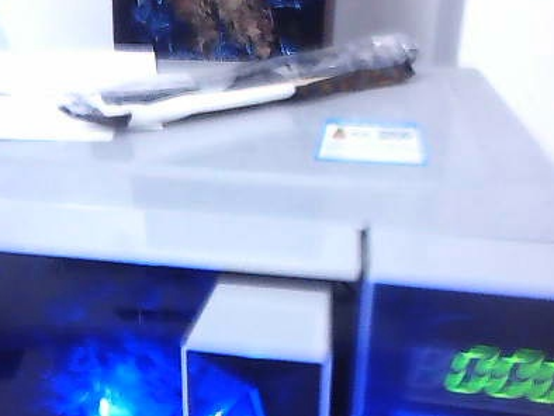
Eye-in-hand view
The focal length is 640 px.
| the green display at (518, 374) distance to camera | 18.2 cm |
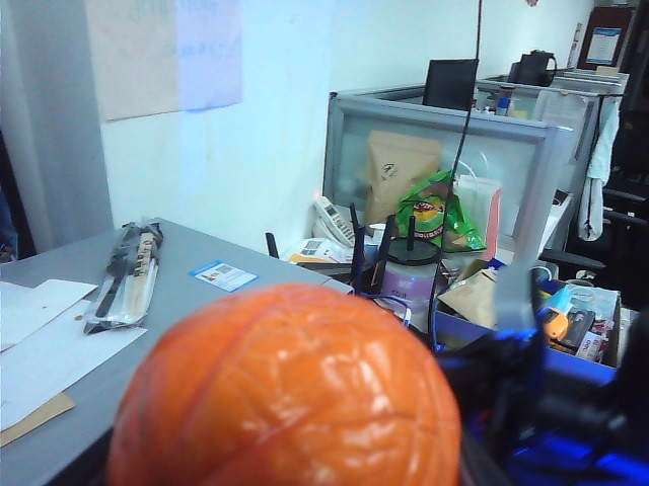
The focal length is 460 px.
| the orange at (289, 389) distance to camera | 6.8 cm |
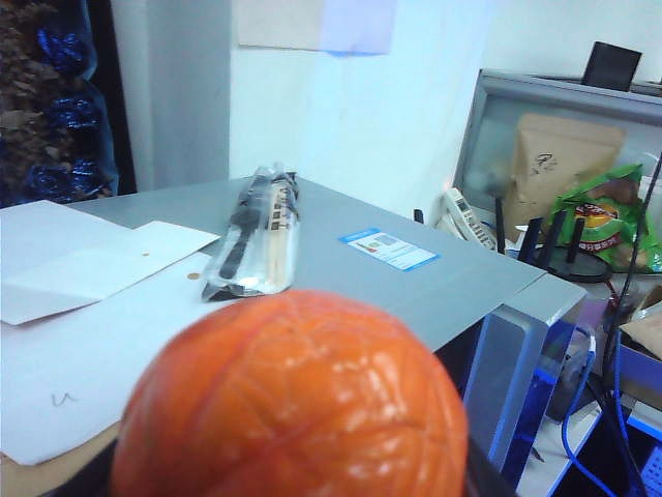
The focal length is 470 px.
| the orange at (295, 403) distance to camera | 6.8 cm |
